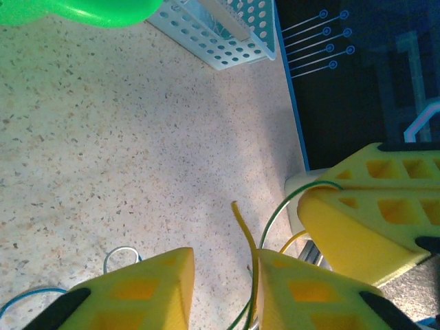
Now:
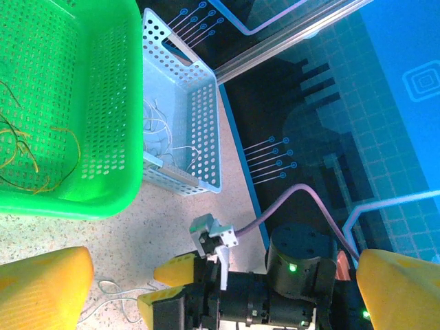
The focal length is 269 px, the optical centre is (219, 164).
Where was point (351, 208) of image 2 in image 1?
[423, 107]
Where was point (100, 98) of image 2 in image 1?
out of view
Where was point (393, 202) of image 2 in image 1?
out of view
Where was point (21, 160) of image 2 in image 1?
out of view
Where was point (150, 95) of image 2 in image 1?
out of view
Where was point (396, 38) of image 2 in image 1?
out of view
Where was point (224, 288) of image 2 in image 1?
hidden
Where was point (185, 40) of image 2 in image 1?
out of view
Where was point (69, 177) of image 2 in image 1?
out of view
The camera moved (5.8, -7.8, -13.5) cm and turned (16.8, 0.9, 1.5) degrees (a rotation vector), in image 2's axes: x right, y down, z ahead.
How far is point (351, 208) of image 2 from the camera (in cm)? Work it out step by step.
Match in image 1: (423, 107)
Lens distortion: small
Corrected for the turn = (423, 107) rotated by (-16.8, -0.9, -1.5) degrees = (412, 182)
Disparity in x = 412 - 351 = 61 px
Pixels from centre = 412 - 219 = 193 px
Depth = (focal length * move right - pixels from centre * move ahead) / disparity = (269 * 5.8 - 193 * (-13.5)) / 61 = (1560.2 - (-2605.5)) / 61 = 4165.7 / 61 = 68.3 cm
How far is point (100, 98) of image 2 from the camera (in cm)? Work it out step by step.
Match in image 1: out of view, so can't triangulate
Estimated depth ≈ 37.3 cm
